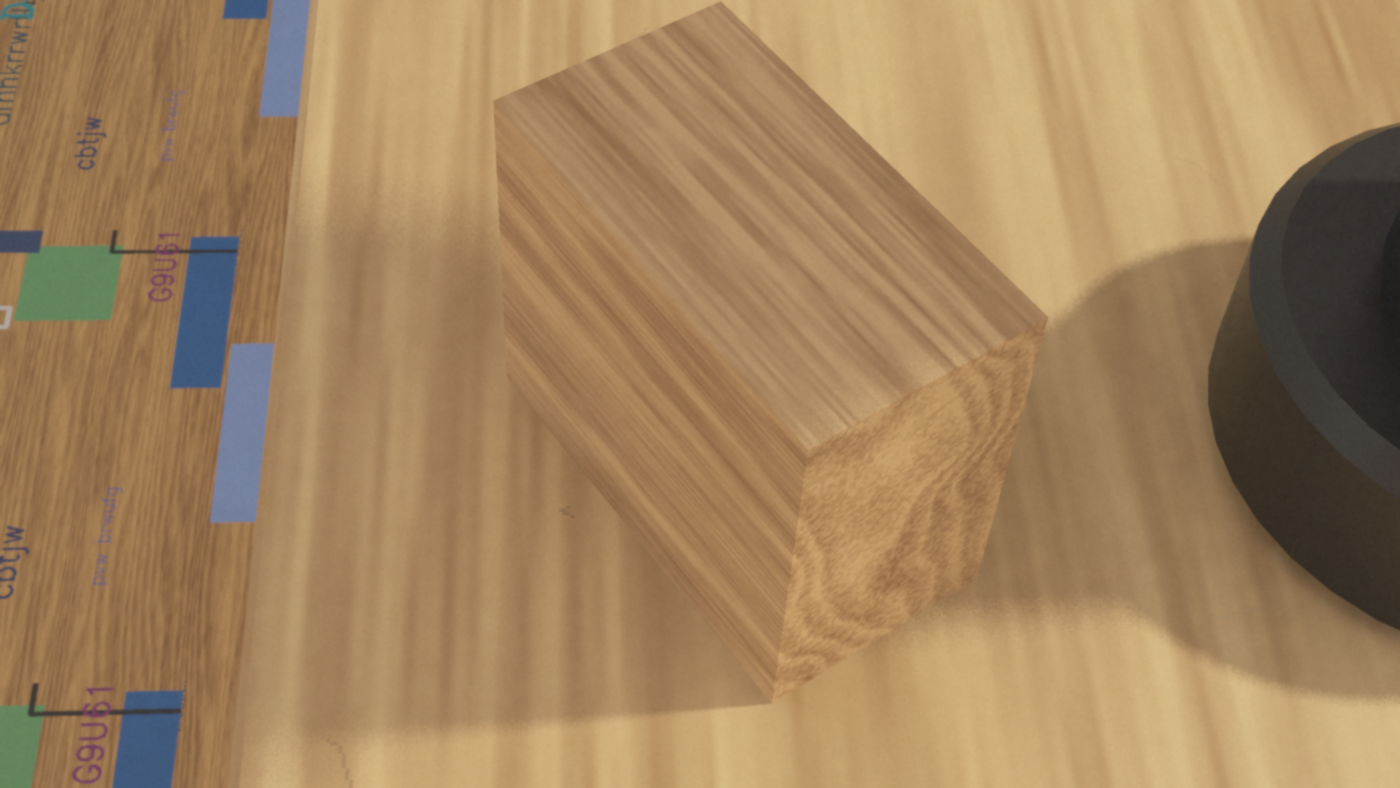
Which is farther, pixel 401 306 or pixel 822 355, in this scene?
pixel 401 306

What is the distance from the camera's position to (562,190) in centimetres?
28.1

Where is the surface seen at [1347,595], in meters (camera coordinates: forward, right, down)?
(0.311, 0.099, 0.031)

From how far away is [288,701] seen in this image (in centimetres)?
29.8

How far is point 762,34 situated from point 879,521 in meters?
0.144

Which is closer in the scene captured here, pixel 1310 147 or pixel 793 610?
pixel 793 610

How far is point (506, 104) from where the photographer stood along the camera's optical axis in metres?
0.288

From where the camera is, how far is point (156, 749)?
0.966 metres

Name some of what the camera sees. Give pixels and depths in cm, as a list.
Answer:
- block [756, 341]: 26.3 cm

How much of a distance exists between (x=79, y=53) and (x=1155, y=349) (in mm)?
1046

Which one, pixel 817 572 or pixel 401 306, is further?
pixel 401 306

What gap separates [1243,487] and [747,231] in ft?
0.330

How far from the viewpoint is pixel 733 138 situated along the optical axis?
0.286 m

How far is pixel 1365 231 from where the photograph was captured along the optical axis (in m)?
0.319

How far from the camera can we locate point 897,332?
0.265 m

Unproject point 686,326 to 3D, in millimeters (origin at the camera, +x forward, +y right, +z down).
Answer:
(266, -2, -9)

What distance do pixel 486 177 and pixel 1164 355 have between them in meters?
0.124

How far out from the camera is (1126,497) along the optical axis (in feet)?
1.075
